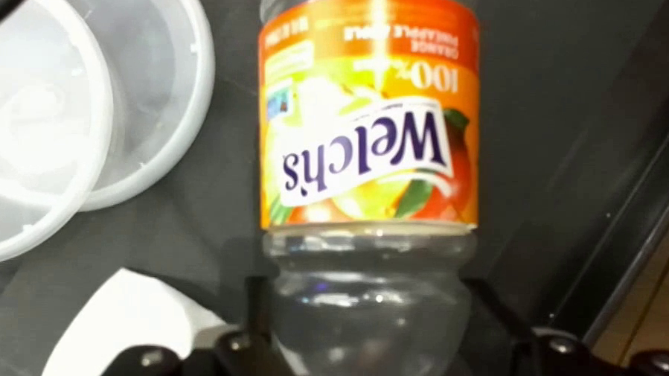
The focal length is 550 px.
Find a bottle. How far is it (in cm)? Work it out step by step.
Position in the image: (368, 48)
Endpoints: (261, 211), (477, 211)
Size in pixels = 477 - 261 = 216 px
Real size ~ 5.8 cm
Distance = focal length * real size / size in pixels = 550 * 5.8 / 216 = 14.8 cm
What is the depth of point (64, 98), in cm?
22.3
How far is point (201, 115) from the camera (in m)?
0.225
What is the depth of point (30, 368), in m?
0.229
